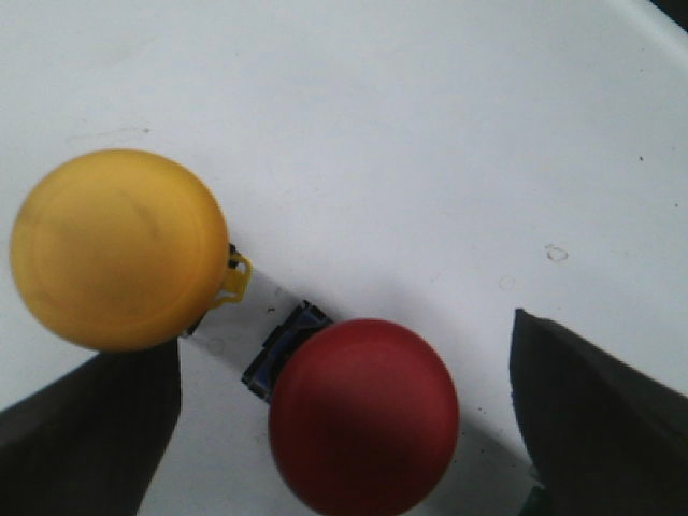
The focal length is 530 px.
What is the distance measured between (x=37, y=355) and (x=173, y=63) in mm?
103

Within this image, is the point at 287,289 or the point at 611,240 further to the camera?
the point at 611,240

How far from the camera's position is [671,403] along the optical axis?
74 mm

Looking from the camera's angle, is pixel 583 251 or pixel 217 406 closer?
pixel 217 406

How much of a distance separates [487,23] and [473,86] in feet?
0.091

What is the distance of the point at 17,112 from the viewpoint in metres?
0.168

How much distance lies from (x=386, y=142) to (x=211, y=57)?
68 mm

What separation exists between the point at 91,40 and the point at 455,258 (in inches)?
5.72

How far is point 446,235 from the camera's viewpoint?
0.194 m

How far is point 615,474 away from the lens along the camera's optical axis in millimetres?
77

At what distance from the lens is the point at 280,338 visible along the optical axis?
6.23 inches

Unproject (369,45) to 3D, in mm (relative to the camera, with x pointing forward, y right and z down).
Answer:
(198, 9, -70)

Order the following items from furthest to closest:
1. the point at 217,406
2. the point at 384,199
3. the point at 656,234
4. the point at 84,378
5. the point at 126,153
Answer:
1. the point at 656,234
2. the point at 384,199
3. the point at 217,406
4. the point at 126,153
5. the point at 84,378

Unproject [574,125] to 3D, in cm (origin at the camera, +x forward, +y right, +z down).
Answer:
(21.2, 9.2, -4.4)

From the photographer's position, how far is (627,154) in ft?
0.707

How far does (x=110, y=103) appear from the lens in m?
0.174

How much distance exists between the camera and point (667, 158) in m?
0.219

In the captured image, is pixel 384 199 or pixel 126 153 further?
pixel 384 199

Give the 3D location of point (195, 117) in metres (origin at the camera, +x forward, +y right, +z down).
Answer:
(0.180, -0.051, -0.040)

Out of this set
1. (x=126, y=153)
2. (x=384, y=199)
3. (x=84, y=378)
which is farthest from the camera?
(x=384, y=199)

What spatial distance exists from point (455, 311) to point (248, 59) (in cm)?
11.6

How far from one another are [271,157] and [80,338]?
3.98 inches

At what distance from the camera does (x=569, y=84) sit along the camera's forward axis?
214 mm
